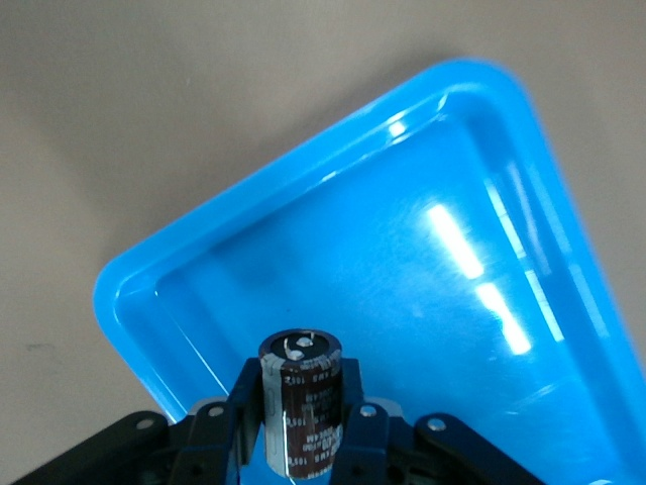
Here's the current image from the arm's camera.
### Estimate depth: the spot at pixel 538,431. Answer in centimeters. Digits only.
26.9

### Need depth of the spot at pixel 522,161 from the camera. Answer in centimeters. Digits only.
19.7

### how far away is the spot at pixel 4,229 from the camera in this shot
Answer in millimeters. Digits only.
246

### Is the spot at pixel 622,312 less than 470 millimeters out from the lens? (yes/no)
Yes

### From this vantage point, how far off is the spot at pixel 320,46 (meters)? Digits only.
0.210

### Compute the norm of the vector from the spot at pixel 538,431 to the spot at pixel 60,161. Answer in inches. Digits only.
14.1

